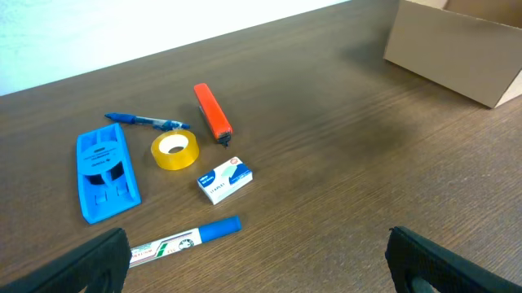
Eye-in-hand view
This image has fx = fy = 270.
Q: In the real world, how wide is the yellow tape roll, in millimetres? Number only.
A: 50
